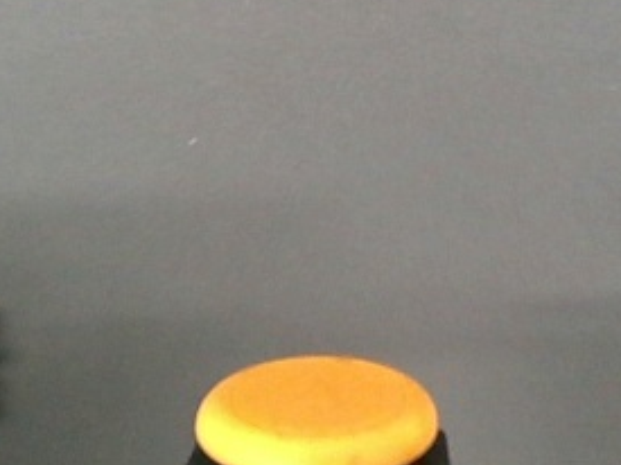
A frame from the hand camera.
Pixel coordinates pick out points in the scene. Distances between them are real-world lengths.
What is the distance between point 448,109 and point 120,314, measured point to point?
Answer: 5.1 in
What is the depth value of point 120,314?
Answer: 11.8 in
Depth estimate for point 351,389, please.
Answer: 6.1 in
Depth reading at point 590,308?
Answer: 10.9 in
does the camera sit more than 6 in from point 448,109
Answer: yes
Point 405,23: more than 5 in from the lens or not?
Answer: yes
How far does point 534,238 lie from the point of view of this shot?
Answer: 10.8 in
